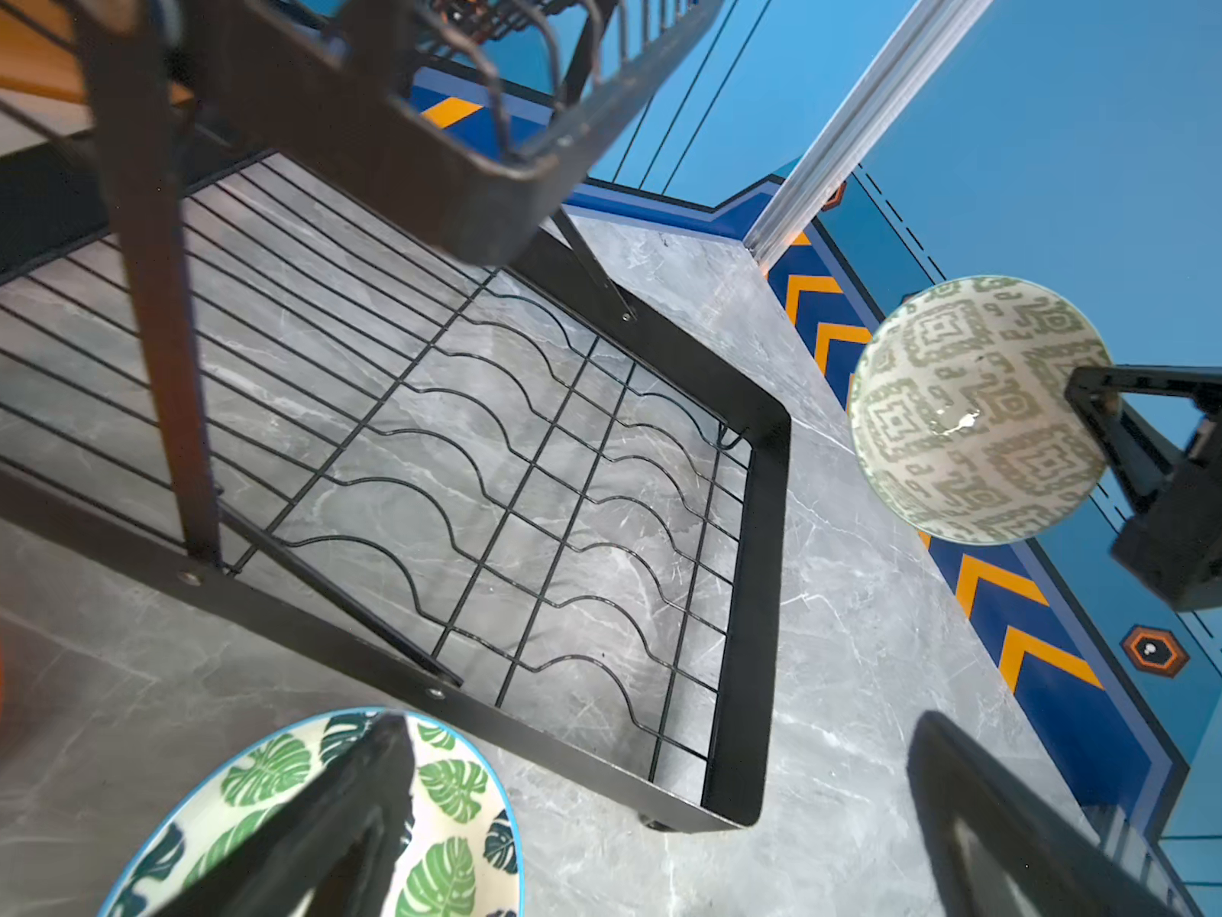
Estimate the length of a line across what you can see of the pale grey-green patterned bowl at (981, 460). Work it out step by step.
Physical size: about 13.8 cm
Edges: (972, 543), (983, 276)
Size in pixels = sqrt((983 - 972)^2 + (543 - 276)^2) = 267 px
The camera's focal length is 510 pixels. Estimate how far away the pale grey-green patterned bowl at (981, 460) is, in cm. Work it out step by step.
Distance from the camera = focal length * physical size / size in pixels = 510 * 13.8 / 267 = 26.4 cm
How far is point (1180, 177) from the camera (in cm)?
44.4
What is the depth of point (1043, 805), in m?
0.07
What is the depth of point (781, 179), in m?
0.69
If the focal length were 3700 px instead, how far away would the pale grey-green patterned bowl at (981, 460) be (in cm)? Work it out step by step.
Distance from the camera = focal length * physical size / size in pixels = 3700 * 13.8 / 267 = 191.2 cm
